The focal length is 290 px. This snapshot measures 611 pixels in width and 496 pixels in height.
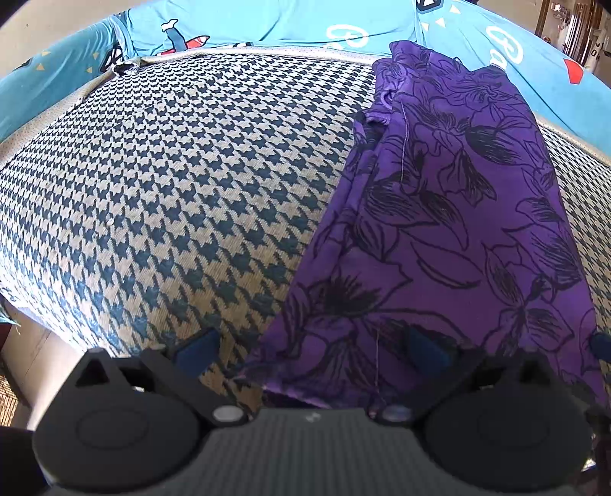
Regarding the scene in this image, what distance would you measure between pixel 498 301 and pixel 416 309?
62 millimetres

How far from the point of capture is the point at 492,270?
168mm

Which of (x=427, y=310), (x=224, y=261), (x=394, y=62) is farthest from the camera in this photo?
(x=394, y=62)

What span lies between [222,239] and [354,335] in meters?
0.11

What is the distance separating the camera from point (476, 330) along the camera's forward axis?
0.476ft

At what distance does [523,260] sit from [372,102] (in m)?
0.26

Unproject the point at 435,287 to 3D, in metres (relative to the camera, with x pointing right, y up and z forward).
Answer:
(0.075, -0.015, 0.160)

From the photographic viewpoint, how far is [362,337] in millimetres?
140

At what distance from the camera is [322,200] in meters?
0.21

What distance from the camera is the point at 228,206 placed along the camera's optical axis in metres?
0.21

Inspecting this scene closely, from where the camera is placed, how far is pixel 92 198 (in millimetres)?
212

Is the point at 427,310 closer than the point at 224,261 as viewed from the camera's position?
Yes

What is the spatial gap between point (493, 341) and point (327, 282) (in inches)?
4.22

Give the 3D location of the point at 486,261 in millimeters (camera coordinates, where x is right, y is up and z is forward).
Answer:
(122, 1, 173)

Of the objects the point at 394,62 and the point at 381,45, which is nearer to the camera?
the point at 394,62

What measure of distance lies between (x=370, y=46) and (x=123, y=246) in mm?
502

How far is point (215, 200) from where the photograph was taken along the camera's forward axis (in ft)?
0.69

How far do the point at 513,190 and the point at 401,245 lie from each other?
0.455ft

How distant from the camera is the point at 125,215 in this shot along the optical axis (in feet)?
0.66

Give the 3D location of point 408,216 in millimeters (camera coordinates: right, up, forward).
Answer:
(68, 33, 192)

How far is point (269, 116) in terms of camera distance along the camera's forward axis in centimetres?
29.0

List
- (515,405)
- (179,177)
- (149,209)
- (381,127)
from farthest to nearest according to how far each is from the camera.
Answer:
(381,127), (179,177), (149,209), (515,405)
